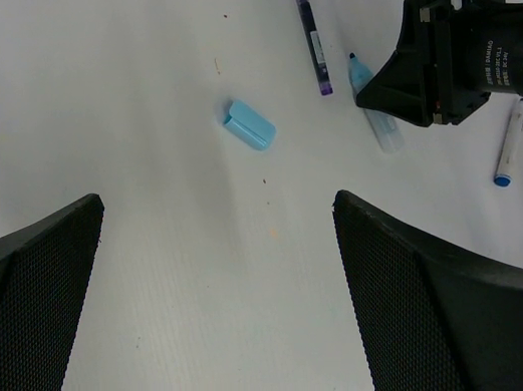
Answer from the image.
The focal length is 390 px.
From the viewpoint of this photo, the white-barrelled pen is 499 mm away.
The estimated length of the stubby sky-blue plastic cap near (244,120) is 43 mm.
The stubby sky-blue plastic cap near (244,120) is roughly 23 mm across.
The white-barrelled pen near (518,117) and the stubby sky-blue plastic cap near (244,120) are 419 mm apart.
